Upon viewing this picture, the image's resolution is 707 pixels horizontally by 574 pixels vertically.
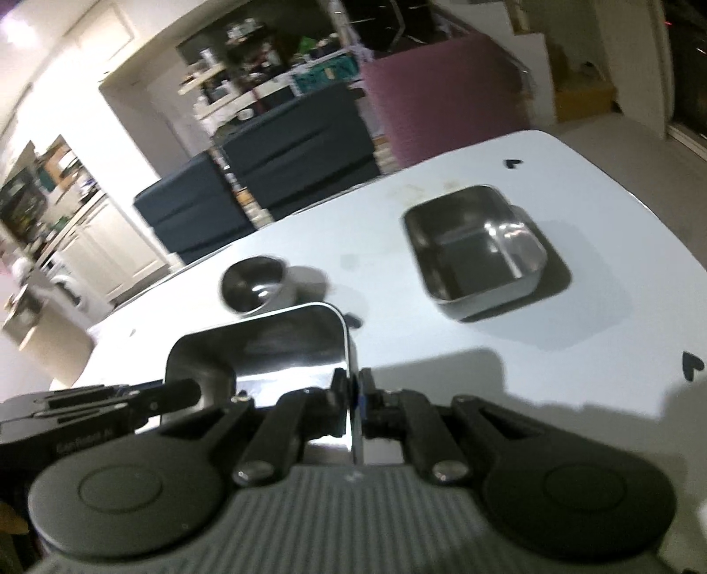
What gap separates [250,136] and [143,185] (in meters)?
1.530

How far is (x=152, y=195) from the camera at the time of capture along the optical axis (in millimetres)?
801

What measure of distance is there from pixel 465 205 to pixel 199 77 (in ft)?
6.400

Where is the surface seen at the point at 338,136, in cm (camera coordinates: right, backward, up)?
(-4.9, -80.1, 46.1)

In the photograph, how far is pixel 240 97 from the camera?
60.76 inches

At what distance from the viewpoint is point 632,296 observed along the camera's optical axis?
225mm

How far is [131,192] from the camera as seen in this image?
5.660 feet

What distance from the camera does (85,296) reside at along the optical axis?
7.154 ft

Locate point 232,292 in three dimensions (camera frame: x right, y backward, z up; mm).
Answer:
(-150, -374, 16)

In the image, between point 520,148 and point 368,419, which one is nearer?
point 368,419

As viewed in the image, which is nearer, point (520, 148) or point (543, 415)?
point (543, 415)

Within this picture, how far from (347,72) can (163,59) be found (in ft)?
4.412

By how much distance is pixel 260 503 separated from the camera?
47mm

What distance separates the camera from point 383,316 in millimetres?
325

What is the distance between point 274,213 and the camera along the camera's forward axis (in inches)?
36.16

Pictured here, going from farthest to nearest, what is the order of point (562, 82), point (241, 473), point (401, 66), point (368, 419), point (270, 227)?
point (562, 82) → point (401, 66) → point (270, 227) → point (368, 419) → point (241, 473)

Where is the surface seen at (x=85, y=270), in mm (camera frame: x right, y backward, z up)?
(-2325, -2074, 305)

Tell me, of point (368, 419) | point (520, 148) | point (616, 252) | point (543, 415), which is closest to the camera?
point (368, 419)

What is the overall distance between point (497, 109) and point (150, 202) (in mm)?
1757

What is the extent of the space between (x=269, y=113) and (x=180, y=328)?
61.4 centimetres

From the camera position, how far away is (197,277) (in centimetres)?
52.9

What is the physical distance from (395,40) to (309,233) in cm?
154.2

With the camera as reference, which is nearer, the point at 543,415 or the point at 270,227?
the point at 543,415
